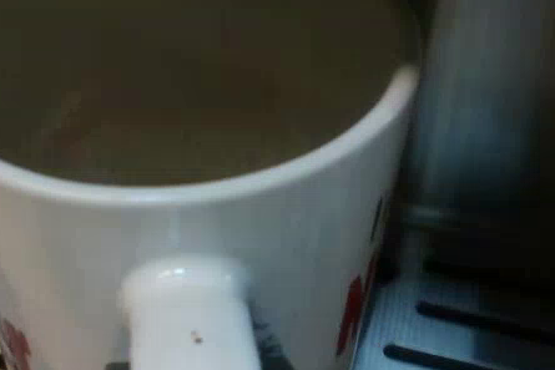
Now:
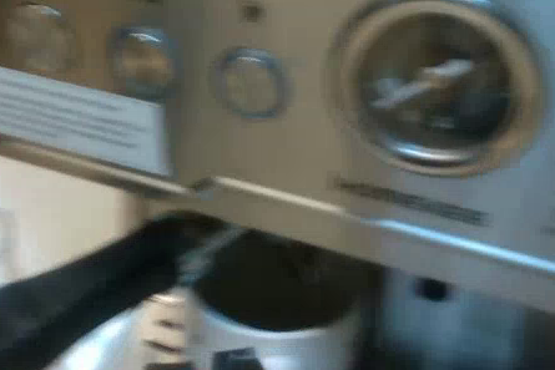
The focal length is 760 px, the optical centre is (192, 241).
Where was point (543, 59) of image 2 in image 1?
out of view
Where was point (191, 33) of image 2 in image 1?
out of view
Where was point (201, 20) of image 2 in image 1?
out of view
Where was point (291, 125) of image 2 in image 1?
out of view
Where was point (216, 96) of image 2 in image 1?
out of view
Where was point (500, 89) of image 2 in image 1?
out of view
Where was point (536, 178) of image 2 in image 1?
out of view
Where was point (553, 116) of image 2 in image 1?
out of view
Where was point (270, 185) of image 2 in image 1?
out of view
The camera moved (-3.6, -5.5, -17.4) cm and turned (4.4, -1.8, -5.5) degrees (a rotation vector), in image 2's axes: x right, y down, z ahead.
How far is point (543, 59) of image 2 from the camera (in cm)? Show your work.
Same point in image 1: out of view, so can't triangulate
Depth ≈ 16.4 cm
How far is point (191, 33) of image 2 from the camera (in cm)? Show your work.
Same point in image 1: out of view, so can't triangulate
Depth ≈ 19.5 cm
